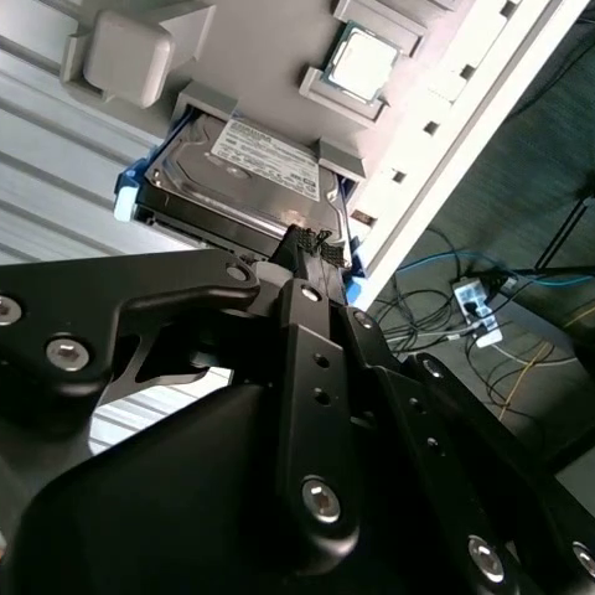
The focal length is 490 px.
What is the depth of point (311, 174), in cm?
28.9
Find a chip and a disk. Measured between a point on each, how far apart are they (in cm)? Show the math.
Chip: pixel (365, 63), depth ≈ 29.8 cm
Disk: pixel (243, 167), depth ≈ 24.9 cm
Difference in the image plane ≈ 10.4 cm
Depth difference = 29.8 - 24.9 = 4.9 cm
Distance = √(difference in the image plane² + depth difference²) = √(10.4² + 4.9²) = 11.5 cm
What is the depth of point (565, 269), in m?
1.093
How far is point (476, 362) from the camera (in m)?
1.477
